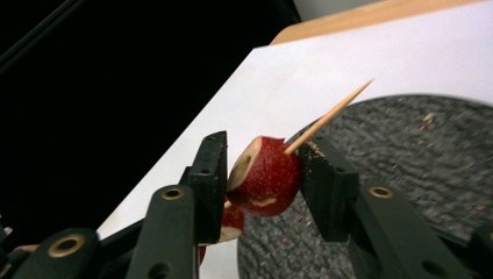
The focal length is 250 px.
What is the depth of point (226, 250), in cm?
25.1
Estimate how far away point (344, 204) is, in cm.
7.5
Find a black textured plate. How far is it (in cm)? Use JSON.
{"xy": [430, 159], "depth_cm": 17.0}
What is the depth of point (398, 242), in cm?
5.2
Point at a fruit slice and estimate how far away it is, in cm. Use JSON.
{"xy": [264, 180], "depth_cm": 8.9}
